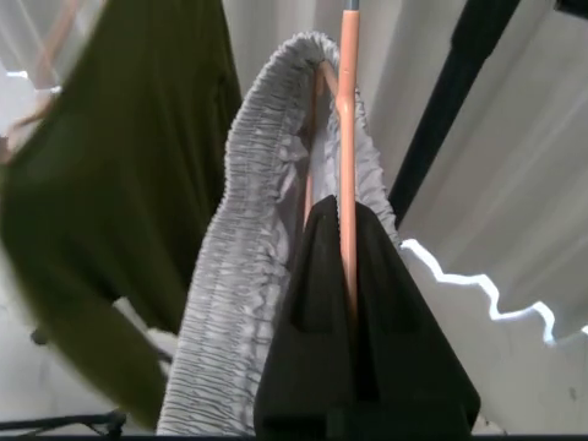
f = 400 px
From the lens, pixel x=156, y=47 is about 39 cm away.
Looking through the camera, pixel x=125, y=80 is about 38 cm away.
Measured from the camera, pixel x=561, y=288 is 110 cm away.
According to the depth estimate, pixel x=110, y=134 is 39 cm from the camera.
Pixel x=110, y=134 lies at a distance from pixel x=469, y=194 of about 92 cm.
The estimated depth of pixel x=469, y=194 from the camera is 104 cm.
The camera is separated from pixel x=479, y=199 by 104 cm.
